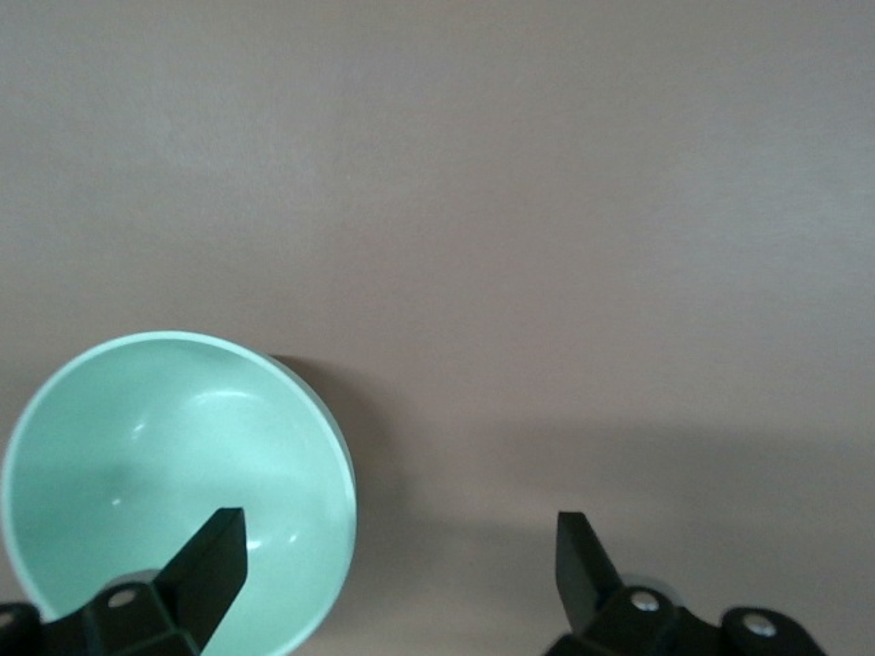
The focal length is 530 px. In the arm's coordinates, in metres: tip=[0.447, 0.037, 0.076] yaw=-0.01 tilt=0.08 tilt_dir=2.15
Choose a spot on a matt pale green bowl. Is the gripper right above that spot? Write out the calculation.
Matt pale green bowl: at (162, 429)
Spot straight below the gripper: (423, 452)
Error right in the image ≈ -0.117 m
Error up in the image ≈ 0.013 m
Image right, in the arm's axes = (cos(yaw), sin(yaw)) = (cos(-0.01), sin(-0.01)) = (1.000, -0.010)
Image up, in the arm's axes = (-sin(yaw), cos(yaw)) = (0.010, 1.000)
Move = error right * image right + error up * image up = -0.117 * (1.000, -0.010) + 0.013 * (0.010, 1.000) = (-0.117, 0.014) m
New position = tip + move = (0.447, 0.037) + (-0.117, 0.014) = (0.330, 0.051) m
Length of the move = sqrt((-0.117)^2 + 0.014^2) = 0.118 m
Lined up (within 0.02 m)? 0.118 >= 0.02, so no
